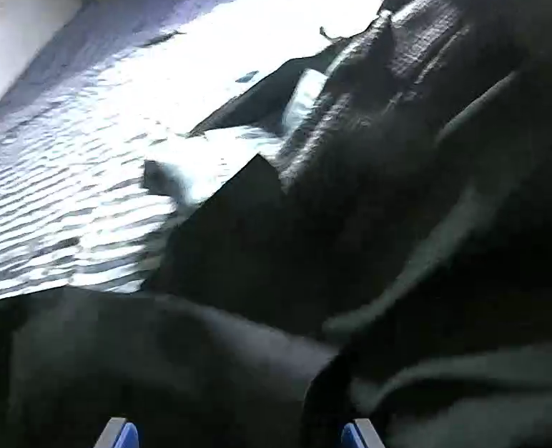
[request] For this image, determine the depth of the surface at column 96, row 284. (Unit: mm)
[reply] Roughly 382 millimetres.
[request] For this image, determine the depth of the surface at column 64, row 51. (Unit: mm)
[reply] Roughly 1124 millimetres.
[request] For this image, determine the depth of the surface at column 84, row 73. (Unit: mm)
[reply] Roughly 823 millimetres.
[request] For this image, determine the depth of the surface at column 11, row 78. (Unit: mm)
[reply] Roughly 1251 millimetres.
[request] For this image, determine the depth of the surface at column 101, row 276. (Unit: mm)
[reply] Roughly 384 millimetres.
[request] For this image, determine the depth of the surface at column 311, row 65. (Unit: mm)
[reply] Roughly 322 millimetres.
